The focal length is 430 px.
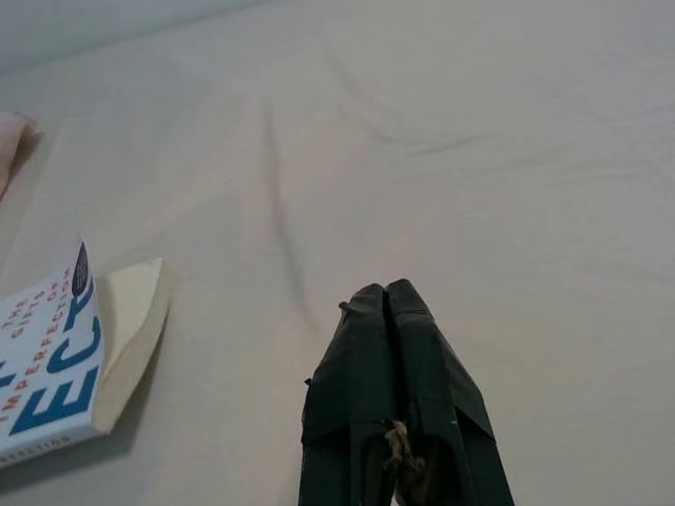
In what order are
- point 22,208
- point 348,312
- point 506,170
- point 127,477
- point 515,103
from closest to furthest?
point 348,312, point 127,477, point 506,170, point 515,103, point 22,208

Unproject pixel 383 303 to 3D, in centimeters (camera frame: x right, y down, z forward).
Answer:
(0.9, 1.2, 8.9)

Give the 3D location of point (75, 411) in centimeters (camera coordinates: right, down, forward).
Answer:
(-12.9, 8.0, 20.7)

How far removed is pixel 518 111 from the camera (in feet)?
1.142

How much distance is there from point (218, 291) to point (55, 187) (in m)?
0.281

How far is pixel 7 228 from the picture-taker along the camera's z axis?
0.403 metres

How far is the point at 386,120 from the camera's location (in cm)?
37.9

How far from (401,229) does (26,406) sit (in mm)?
232

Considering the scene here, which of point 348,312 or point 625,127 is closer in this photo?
point 348,312

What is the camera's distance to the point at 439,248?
0.866 feet

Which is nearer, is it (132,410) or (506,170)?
(132,410)

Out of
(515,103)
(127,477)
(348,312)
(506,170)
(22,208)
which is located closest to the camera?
(348,312)

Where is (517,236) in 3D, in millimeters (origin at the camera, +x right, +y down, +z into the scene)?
(108, -7, 258)

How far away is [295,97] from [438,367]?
0.421 meters

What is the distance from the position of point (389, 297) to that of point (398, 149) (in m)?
0.272

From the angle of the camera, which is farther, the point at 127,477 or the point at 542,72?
the point at 542,72

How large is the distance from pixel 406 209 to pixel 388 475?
9.56 inches

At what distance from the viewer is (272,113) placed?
1.421 feet

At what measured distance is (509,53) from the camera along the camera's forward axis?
1.376 ft

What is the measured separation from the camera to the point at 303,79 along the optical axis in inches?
18.68

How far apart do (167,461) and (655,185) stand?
1.049ft

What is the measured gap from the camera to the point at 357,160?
1.136 ft

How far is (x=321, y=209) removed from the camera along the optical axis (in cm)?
31.3
